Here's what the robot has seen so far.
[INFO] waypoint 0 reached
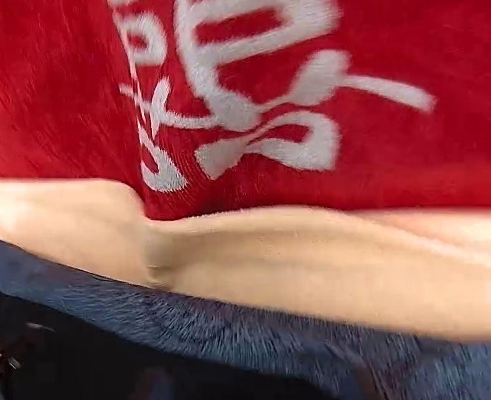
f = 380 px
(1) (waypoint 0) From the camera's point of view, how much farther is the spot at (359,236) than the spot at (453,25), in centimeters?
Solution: 5.9 cm
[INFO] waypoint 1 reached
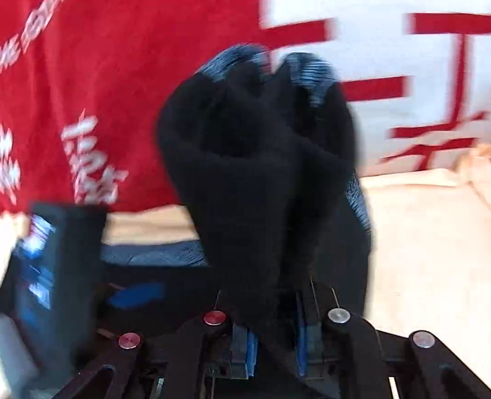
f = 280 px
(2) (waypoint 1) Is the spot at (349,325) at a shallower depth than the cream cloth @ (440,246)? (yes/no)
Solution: yes
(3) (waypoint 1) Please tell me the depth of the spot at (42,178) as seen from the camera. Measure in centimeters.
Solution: 42.5 cm
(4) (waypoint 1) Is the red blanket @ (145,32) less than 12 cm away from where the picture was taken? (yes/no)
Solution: no
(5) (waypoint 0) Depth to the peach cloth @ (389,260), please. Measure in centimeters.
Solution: 15.4 cm
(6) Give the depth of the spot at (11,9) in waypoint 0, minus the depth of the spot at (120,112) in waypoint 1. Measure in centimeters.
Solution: -8.9 cm
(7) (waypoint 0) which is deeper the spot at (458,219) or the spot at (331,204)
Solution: the spot at (331,204)
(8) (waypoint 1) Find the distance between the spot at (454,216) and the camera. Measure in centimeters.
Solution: 24.4 cm
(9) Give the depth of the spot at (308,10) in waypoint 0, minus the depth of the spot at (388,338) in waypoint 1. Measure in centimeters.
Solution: 4.9 cm
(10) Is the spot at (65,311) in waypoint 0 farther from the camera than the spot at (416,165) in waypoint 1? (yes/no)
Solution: no
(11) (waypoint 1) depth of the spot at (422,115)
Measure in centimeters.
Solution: 21.2 cm
